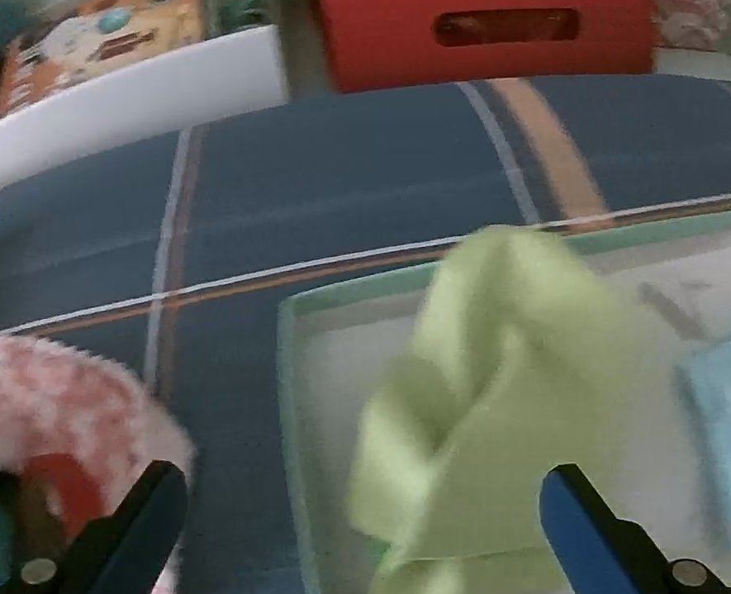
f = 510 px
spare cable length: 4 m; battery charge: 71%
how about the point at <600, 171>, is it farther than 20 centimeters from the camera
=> Yes
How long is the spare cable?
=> The spare cable is 4 m long.
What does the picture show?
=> A gripper is over a dark blue striped cloth, with a crumpled light green cloth in a pale green-rimmed tray, a pink and white patterned item to the left, and white and red containers behind.
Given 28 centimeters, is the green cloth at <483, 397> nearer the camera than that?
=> Yes
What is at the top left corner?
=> It is a white-sided box or tray with a colourful orange, white and teal picture or item in it.
